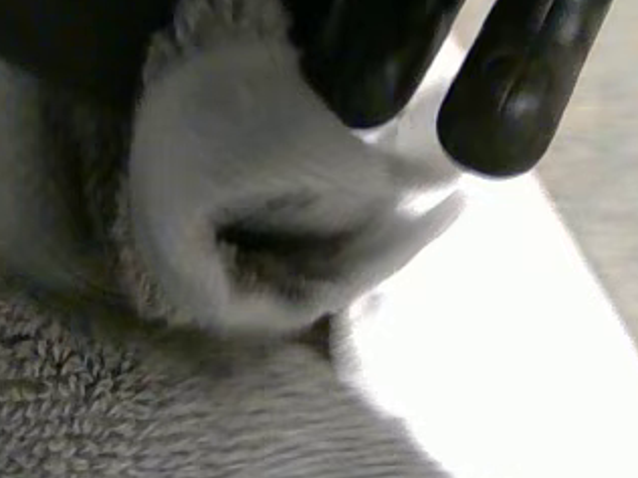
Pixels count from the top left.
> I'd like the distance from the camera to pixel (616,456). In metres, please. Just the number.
0.496
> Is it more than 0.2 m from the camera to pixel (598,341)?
Yes.
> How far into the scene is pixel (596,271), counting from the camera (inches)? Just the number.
25.8
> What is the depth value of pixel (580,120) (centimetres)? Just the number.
69.0
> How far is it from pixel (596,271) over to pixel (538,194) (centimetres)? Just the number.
7.6
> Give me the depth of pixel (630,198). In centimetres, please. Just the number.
65.0
